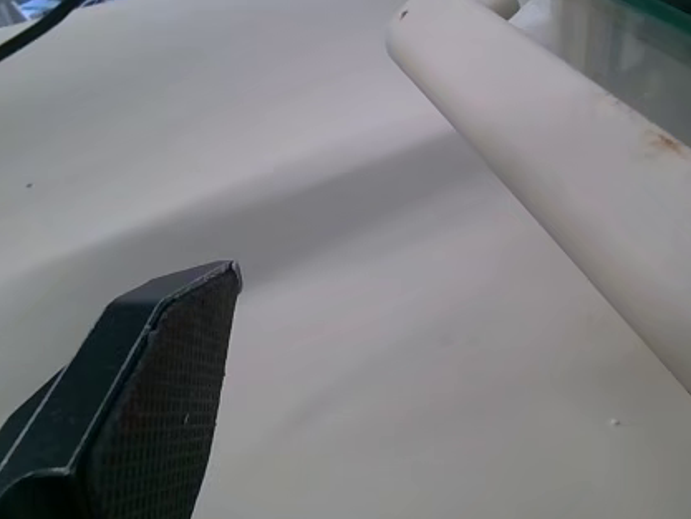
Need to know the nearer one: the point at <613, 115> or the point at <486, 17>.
Pretty sure it's the point at <613, 115>.
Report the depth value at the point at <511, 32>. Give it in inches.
I'd say 4.7 inches.
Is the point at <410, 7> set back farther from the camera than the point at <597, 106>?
yes
